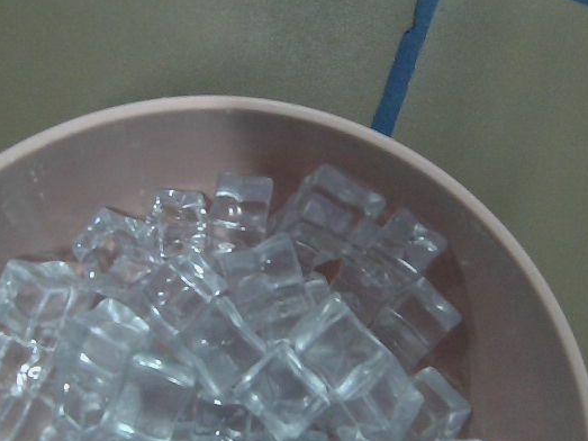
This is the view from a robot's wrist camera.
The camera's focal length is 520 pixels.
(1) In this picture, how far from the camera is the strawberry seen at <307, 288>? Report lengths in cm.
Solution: I'd need a view that shows the strawberry, and this one doesn't.
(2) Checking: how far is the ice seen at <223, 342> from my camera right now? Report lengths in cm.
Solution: It's roughly 17.0 cm from the lens.
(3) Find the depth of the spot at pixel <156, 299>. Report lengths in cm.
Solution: Its depth is about 17.5 cm.
